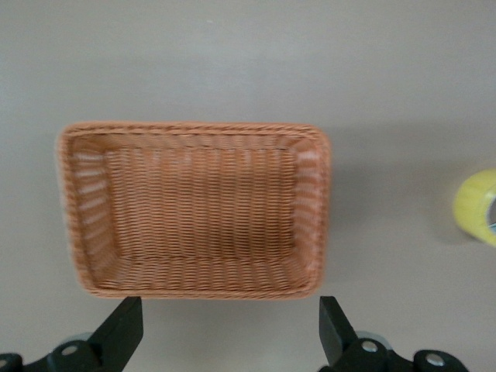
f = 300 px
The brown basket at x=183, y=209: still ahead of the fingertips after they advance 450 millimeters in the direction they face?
No.

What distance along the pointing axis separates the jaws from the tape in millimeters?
About 267 millimeters.

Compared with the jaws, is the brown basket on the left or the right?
Left.

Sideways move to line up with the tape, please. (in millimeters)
333 millimeters to the right.

